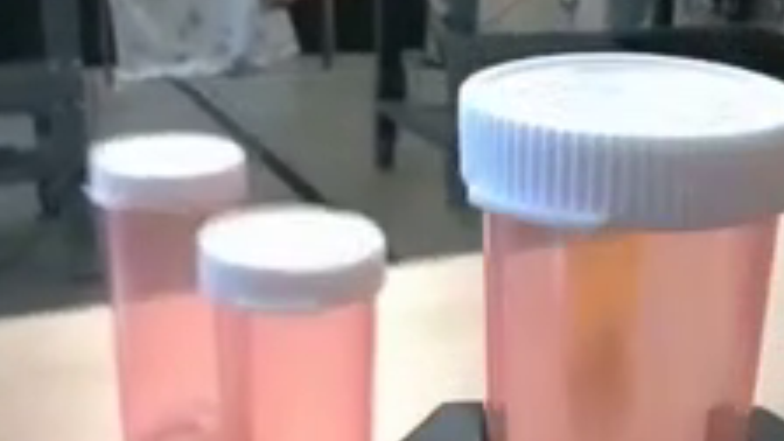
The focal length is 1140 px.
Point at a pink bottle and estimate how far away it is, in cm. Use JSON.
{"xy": [288, 257], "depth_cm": 15.7}
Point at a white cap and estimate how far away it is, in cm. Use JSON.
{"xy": [607, 138], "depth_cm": 7.8}
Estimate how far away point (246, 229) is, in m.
0.17
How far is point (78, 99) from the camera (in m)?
2.71
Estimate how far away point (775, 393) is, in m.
0.27
